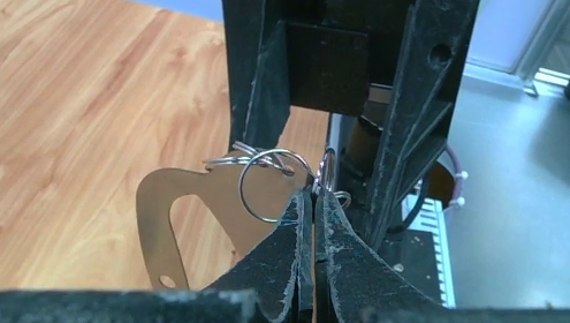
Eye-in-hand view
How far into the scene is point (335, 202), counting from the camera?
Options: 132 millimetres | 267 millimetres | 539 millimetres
132 millimetres
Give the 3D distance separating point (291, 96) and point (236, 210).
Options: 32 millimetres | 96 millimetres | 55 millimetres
96 millimetres
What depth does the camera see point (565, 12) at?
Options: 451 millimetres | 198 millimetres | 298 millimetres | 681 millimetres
681 millimetres
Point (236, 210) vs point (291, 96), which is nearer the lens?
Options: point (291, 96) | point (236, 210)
point (236, 210)
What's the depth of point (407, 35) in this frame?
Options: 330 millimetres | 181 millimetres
181 millimetres
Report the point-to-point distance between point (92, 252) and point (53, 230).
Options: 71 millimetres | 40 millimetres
40 millimetres
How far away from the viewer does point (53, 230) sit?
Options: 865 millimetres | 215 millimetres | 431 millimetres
431 millimetres
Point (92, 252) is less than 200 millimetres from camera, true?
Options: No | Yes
No
